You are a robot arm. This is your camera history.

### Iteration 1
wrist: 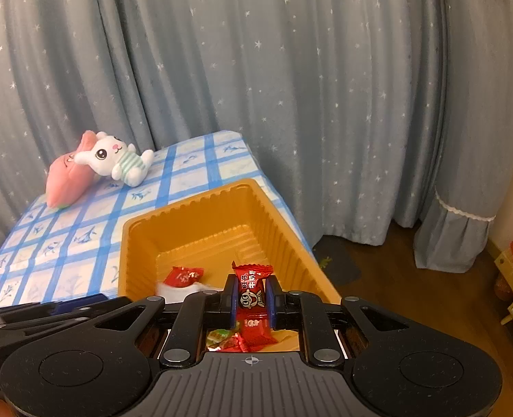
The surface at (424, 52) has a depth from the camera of 74.1 centimetres.
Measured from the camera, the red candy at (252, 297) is 12.3 centimetres away.

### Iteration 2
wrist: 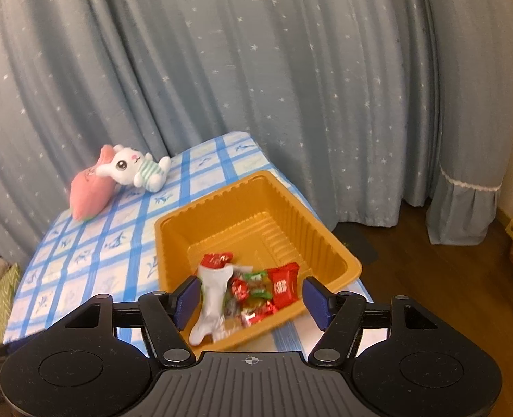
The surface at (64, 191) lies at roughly 79.8 centimetres from the camera.
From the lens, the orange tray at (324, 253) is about 29.0 centimetres away.

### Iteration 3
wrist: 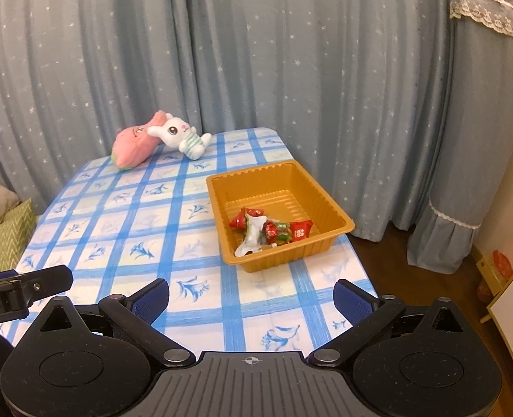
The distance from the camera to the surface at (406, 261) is 130.5 centimetres.
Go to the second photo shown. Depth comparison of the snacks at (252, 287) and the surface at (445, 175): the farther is the surface at (445, 175).
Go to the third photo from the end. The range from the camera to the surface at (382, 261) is 117.7 centimetres.
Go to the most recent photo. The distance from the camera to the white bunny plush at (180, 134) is 72.8 centimetres.
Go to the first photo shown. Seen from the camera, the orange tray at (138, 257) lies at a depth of 32.8 centimetres.
